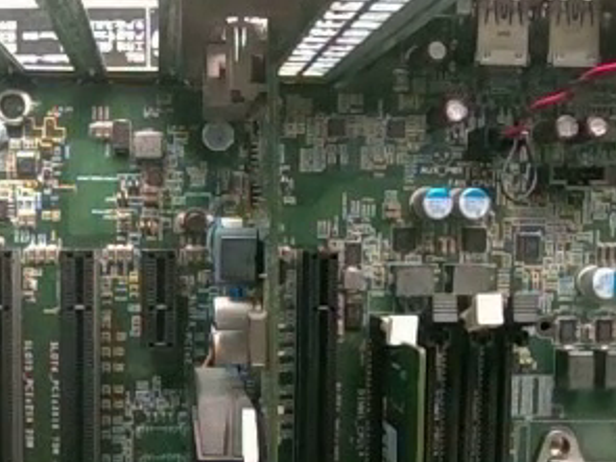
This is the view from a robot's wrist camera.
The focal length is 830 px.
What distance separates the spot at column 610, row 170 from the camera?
The camera is 23.2 cm from the spot at column 610, row 170.

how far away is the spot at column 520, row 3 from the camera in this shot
The spot at column 520, row 3 sits about 21.0 cm away.

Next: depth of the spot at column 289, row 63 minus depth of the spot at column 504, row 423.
I'd say -3.8 cm.

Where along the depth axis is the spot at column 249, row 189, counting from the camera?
The camera is 21.6 cm from the spot at column 249, row 189.

